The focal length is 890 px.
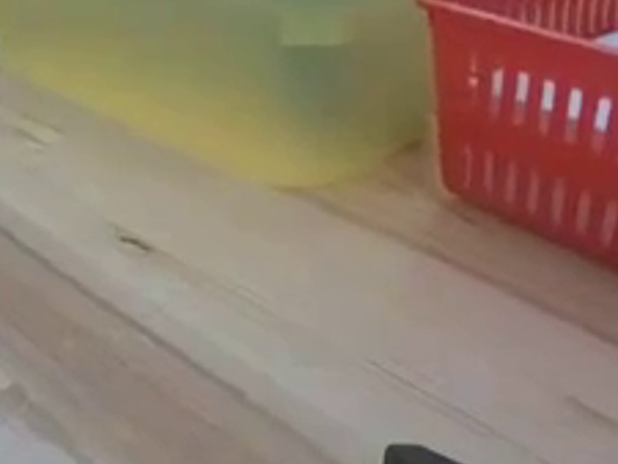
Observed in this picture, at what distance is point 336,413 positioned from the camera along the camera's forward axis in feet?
0.636

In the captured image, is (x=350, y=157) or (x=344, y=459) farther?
(x=350, y=157)

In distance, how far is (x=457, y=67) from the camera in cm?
25.4

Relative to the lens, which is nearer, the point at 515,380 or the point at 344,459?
the point at 344,459

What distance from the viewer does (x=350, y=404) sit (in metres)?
0.196

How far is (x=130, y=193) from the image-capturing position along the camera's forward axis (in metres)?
0.272

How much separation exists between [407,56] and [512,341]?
0.096 m

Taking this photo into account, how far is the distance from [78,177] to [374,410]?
13.4 cm

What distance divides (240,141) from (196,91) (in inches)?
0.84

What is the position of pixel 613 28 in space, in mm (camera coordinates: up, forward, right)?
(63, 318, 93)

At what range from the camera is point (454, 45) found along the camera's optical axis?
25.1 cm

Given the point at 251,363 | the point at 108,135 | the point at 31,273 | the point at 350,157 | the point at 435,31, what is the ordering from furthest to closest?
the point at 108,135
the point at 350,157
the point at 435,31
the point at 31,273
the point at 251,363

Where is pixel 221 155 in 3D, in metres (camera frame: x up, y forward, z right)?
(0.024, 0.290, -0.029)

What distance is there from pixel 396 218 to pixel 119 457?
123 millimetres

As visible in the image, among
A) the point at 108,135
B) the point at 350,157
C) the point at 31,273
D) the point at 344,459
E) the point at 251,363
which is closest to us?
the point at 344,459

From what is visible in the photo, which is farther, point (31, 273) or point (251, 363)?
point (31, 273)

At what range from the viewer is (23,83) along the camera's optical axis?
1.131 feet

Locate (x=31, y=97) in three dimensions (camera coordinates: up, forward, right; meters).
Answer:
(0.052, 0.334, -0.105)

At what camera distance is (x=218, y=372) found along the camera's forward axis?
201mm

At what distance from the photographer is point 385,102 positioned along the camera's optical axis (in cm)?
28.1

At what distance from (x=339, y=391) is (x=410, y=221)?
8.2 centimetres

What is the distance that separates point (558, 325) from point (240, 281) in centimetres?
7.7

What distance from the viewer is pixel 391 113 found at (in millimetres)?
286
